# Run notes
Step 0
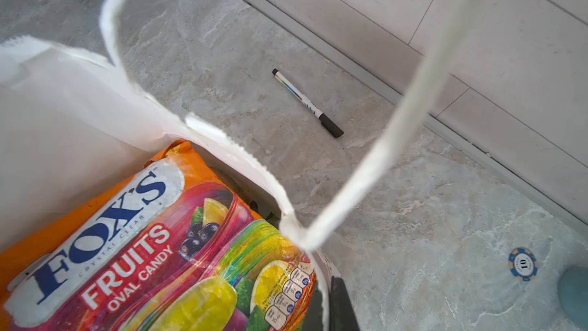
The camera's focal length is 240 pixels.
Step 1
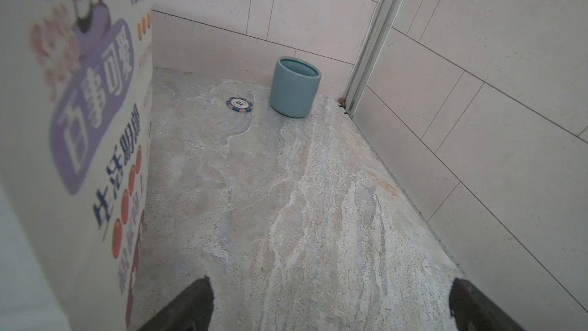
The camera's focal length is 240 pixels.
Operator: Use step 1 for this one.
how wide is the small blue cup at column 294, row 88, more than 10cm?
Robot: Nope.
